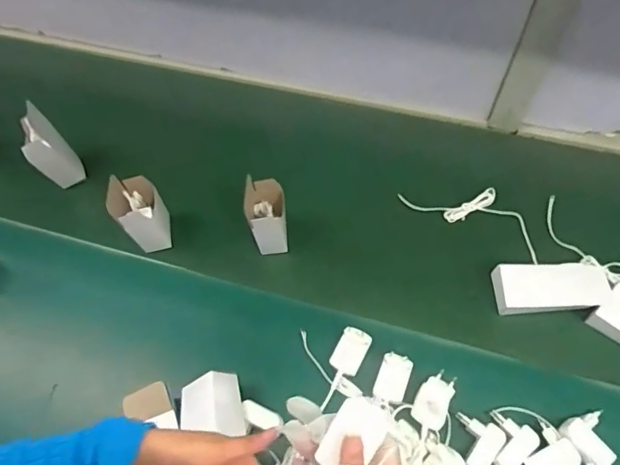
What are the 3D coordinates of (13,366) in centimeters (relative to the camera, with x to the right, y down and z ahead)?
(-48.1, 21.6, 79.8)

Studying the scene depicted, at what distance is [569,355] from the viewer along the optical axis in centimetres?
70.9

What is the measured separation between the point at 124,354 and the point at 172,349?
0.268ft

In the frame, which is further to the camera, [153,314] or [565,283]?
[153,314]

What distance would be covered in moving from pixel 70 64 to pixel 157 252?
583 millimetres

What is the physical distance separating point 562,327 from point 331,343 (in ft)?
1.105

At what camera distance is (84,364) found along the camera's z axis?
0.805 metres

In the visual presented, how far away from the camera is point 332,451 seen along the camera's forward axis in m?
0.393

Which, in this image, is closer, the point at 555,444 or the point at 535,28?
the point at 555,444

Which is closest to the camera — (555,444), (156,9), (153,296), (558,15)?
(555,444)

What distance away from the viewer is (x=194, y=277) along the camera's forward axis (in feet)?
2.564

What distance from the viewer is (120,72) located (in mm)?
1077

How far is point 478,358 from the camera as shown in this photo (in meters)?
0.673

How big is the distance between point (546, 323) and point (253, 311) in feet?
1.432

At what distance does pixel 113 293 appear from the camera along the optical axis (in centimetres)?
80.0

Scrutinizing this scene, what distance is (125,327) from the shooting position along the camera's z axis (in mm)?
805

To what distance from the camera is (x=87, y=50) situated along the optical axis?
1054 millimetres

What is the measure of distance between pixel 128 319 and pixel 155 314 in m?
0.047

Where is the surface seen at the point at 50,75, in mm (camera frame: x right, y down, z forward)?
(-603, -366, 1146)

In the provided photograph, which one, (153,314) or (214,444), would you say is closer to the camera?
(214,444)

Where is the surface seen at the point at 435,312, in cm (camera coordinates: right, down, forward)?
(19.8, 12.7, 77.6)

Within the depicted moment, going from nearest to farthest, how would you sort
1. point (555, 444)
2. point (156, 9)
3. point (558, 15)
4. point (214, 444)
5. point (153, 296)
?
point (214, 444) → point (555, 444) → point (558, 15) → point (153, 296) → point (156, 9)

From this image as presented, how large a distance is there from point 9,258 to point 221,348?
380 millimetres
